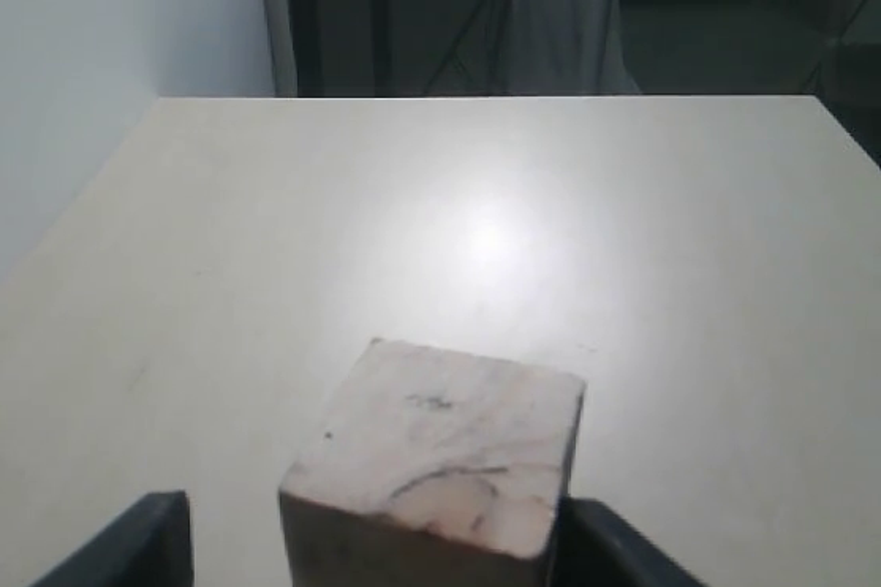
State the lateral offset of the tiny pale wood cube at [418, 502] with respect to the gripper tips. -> Right by 0.2 in
